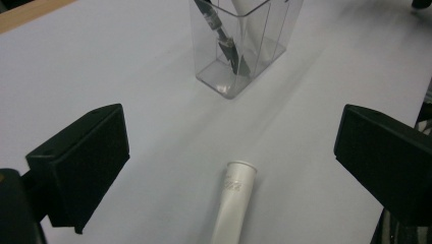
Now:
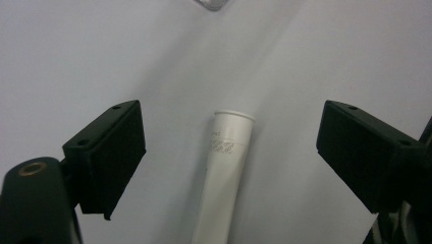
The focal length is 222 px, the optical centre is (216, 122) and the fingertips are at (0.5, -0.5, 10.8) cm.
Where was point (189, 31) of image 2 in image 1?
[211, 110]
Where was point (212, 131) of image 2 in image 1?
[225, 176]
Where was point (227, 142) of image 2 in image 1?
[236, 182]
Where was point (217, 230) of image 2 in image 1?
out of view
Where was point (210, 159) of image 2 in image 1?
[223, 195]
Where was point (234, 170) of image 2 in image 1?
[242, 203]
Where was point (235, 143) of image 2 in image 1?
[243, 184]
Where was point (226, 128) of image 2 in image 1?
[237, 172]
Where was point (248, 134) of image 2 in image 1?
[252, 180]
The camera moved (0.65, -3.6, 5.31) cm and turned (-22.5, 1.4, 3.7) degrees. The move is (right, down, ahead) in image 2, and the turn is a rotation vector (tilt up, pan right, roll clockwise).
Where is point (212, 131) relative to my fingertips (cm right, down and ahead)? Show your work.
Match in image 1: (225, 176)
Lens distortion: small
Corrected for the turn = (225, 176) rotated by (22.5, -1.4, -3.7) degrees = (220, 87)
Shift in y = 87 - 131 = -44 px
Pixels from centre = 87 - 122 = -35 px
Depth = (focal length · move down - pixels from centre · move ahead) / shift = (222 · (-3.6) - (-35) · 5.31) / (-44) = (-799.2 - (-185.85)) / (-44) = -613.35 / (-44) = 13.9 cm
Right of the camera = (x - centre x) · depth / focal length = (212 - 216) · 13.9 / 222 = -0.3 cm
Down from the camera = (y - centre y) · depth / focal length = (131 - 122) · 13.9 / 222 = 0.6 cm
Offset = (right, down, depth) - fingertips = (-0.3, 0.6, 13.9) - (0.5, -0.5, 10.8) = (-0.8, 1.1, 3.1) cm
Between the fingers? no
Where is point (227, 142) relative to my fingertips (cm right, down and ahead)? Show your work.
Match in image 1: (236, 182)
Lens distortion: small
Corrected for the turn = (236, 182) rotated by (22.5, -1.4, -3.7) degrees = (231, 92)
Shift in y = 92 - 142 = -50 px
Pixels from centre = 92 - 122 = -30 px
Depth = (focal length · move down - pixels from centre · move ahead) / shift = (222 · (-3.6) - (-30) · 5.31) / (-50) = (-799.2 - (-159.3)) / (-50) = -639.9 / (-50) = 12.8 cm
Right of the camera = (x - centre x) · depth / focal length = (227 - 216) · 12.8 / 222 = 0.6 cm
Down from the camera = (y - centre y) · depth / focal length = (142 - 122) · 12.8 / 222 = 1.2 cm
Offset = (right, down, depth) - fingertips = (0.6, 1.2, 12.8) - (0.5, -0.5, 10.8) = (0.1, 1.7, 2.0) cm
Between the fingers? no
